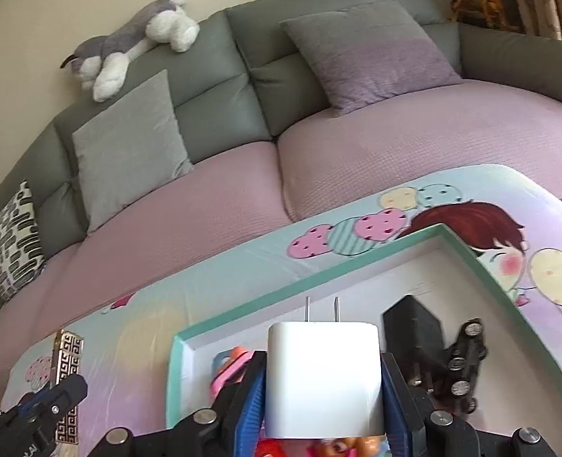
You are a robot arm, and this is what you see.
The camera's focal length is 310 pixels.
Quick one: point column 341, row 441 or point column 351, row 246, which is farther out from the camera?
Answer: point column 351, row 246
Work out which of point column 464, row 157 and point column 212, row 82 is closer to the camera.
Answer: point column 464, row 157
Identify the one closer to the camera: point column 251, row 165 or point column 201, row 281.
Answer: point column 201, row 281
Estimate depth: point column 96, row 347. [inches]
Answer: around 15 inches
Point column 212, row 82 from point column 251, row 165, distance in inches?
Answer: around 17 inches
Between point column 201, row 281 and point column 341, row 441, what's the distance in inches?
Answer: around 12 inches
